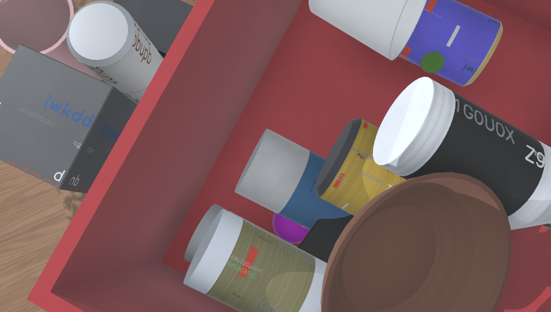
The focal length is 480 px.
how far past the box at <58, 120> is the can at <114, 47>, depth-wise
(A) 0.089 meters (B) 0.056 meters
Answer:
B
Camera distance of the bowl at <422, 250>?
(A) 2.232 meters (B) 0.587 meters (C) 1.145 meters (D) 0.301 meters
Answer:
D
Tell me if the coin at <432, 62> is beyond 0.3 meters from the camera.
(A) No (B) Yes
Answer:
B
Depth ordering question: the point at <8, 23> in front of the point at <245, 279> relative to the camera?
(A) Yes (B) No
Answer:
B
